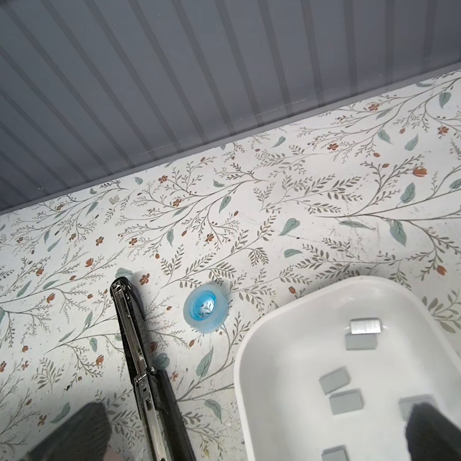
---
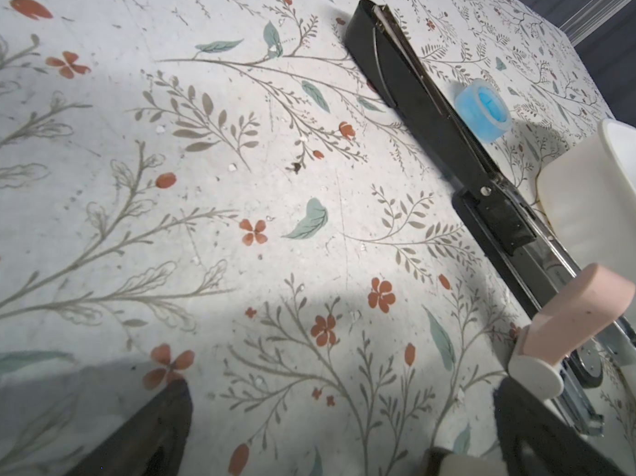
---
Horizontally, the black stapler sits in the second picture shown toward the right.
